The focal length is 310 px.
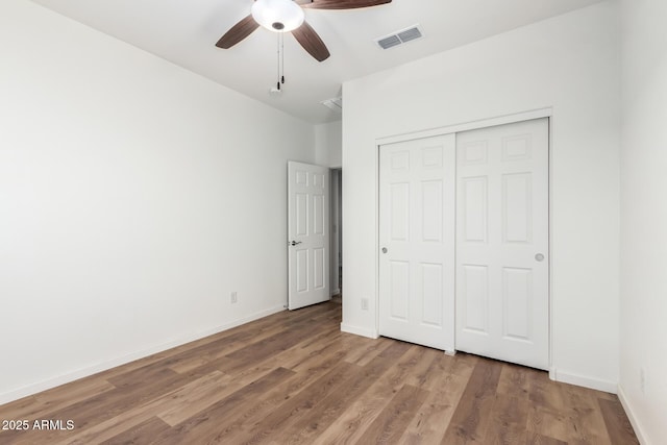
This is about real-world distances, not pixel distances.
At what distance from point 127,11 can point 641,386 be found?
417cm

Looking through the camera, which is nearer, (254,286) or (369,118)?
(369,118)

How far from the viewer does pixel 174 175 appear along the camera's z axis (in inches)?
124

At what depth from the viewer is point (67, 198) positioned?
7.91 ft

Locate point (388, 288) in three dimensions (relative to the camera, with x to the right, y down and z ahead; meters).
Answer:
(0.58, 0.69, 3.29)

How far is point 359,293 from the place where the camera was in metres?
3.43

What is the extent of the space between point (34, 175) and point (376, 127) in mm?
2895

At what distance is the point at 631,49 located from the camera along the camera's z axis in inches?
77.2

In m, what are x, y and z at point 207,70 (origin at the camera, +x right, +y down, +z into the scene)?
(-1.31, -1.58, 3.25)

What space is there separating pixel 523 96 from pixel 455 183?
0.86 m

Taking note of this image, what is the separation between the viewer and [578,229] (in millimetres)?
2305

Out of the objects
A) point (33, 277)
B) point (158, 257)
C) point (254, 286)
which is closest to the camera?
point (33, 277)

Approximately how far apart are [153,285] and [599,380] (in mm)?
3733

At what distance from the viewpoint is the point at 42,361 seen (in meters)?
2.28

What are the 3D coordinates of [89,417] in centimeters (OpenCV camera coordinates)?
(-154, 123, 197)

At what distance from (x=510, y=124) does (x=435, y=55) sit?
3.17ft

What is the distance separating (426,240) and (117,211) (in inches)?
111

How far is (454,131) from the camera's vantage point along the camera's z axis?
2.87 metres

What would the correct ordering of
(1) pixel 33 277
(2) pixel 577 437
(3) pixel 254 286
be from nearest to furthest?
(2) pixel 577 437 → (1) pixel 33 277 → (3) pixel 254 286

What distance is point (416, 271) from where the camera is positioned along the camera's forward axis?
311 cm

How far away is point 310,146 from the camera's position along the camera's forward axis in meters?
4.89

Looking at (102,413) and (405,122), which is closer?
(102,413)

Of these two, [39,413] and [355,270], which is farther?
[355,270]
